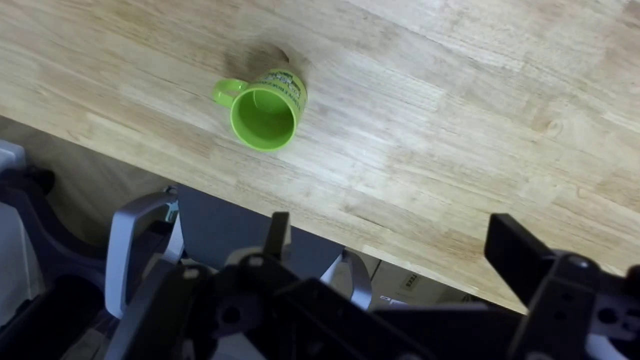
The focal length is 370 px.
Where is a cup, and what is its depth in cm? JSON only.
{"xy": [265, 101], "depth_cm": 54.1}
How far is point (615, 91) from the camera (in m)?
0.486
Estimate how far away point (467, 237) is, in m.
0.639
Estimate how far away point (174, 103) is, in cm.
56.6
